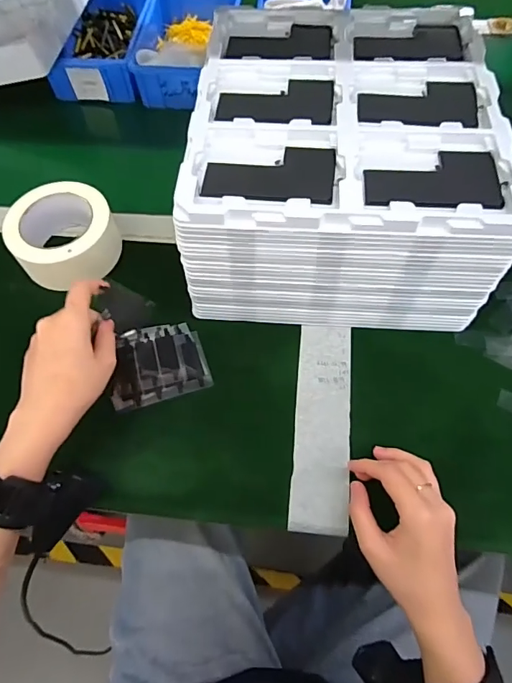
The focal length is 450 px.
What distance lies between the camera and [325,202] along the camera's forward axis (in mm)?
359

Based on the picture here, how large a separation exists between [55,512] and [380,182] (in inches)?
14.74

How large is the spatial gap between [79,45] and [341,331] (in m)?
0.611

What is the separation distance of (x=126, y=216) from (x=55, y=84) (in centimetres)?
28.1

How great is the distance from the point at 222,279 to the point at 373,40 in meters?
0.305

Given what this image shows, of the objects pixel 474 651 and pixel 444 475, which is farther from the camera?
pixel 444 475

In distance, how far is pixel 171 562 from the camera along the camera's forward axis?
1.590 ft

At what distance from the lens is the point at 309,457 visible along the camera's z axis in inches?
15.70

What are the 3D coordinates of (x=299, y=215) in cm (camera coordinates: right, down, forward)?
(3.3, -9.6, 34.7)

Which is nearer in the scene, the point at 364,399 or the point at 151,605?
the point at 364,399

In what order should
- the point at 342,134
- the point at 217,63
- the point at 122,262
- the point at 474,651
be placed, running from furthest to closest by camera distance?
the point at 122,262, the point at 217,63, the point at 342,134, the point at 474,651

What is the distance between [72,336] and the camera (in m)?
0.353

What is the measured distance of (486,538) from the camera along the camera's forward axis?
380mm

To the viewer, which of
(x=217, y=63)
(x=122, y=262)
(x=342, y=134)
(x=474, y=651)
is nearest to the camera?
(x=474, y=651)

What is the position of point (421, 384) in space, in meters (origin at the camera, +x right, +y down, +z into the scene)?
(0.158, 0.042, 0.432)

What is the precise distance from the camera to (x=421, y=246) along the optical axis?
1.191 ft

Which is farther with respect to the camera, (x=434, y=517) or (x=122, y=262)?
(x=122, y=262)

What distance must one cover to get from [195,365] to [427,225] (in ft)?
0.785

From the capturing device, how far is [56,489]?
352 millimetres

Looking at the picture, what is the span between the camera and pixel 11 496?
1.023ft

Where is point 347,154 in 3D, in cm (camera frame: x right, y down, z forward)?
(7.6, -15.5, 38.0)

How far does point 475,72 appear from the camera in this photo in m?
0.435

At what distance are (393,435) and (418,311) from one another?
0.403 ft
